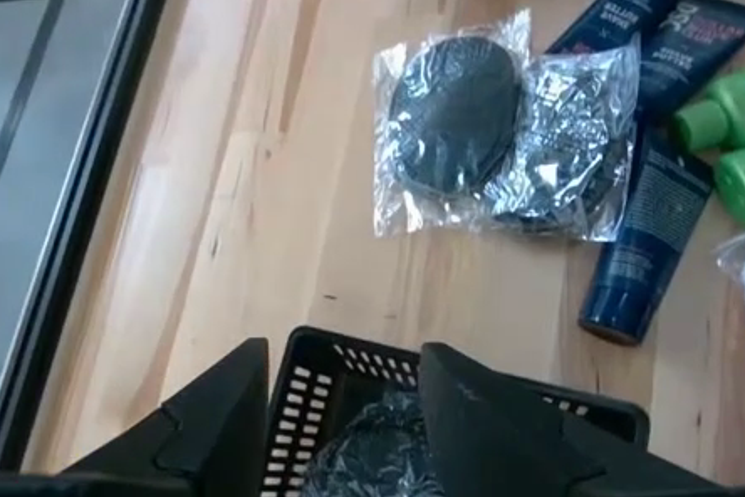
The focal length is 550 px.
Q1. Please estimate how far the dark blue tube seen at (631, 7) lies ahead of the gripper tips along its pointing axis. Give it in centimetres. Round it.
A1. 22 cm

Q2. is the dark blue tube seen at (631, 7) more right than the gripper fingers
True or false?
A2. true

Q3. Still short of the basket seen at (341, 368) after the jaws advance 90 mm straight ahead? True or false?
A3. true

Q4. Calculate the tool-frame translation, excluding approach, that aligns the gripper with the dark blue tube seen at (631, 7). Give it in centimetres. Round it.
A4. right: 17 cm; up: 9 cm

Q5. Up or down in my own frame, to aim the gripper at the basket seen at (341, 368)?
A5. down

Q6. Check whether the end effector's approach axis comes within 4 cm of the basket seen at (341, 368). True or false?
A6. false

